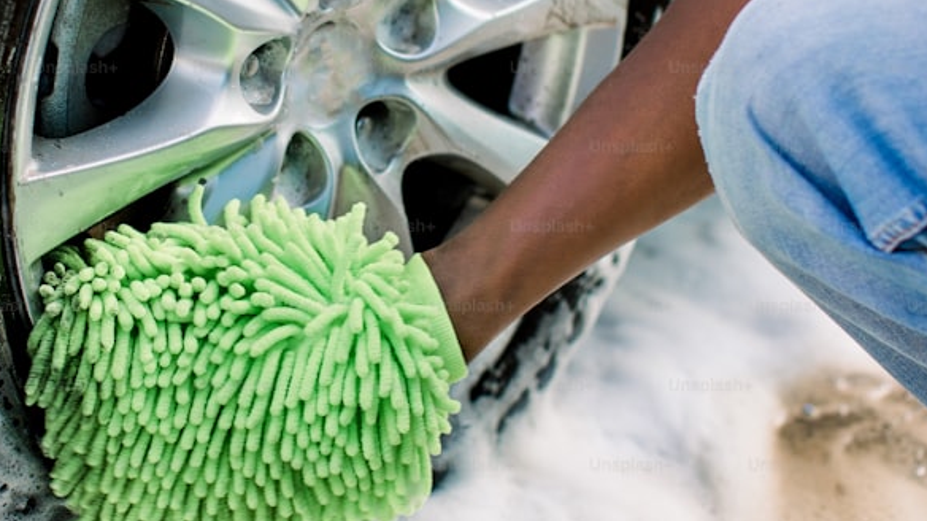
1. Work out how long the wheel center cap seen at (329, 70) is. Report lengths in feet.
0.2
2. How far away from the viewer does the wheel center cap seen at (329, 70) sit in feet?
4.2
